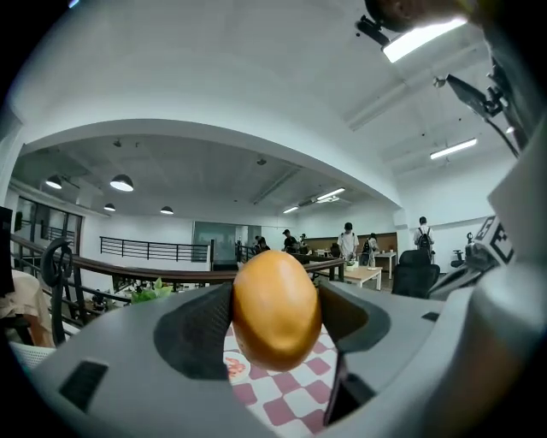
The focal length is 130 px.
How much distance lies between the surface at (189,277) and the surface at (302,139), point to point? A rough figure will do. 6 feet
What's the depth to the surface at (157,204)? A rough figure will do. 15 feet
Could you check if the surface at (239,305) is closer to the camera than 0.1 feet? no
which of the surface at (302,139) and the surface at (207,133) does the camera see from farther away the surface at (302,139)
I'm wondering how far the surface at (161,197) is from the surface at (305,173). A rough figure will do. 20 feet
